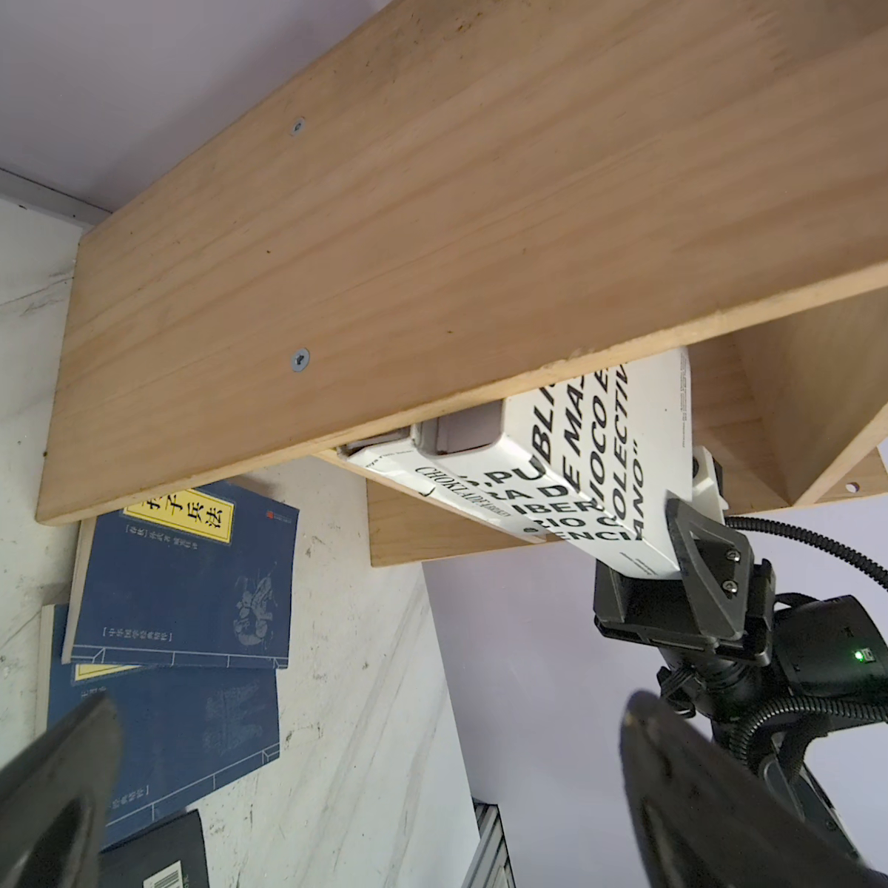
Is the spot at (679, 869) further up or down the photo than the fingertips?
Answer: down
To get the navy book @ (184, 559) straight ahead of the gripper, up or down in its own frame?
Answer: down
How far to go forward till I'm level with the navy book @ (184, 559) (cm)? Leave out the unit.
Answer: 22.7
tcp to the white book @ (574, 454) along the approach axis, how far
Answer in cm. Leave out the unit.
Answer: 11.8
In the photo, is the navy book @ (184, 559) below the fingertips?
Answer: no
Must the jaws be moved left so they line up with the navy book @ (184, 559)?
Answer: yes
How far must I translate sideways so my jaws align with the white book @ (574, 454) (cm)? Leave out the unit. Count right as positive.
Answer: 8.4
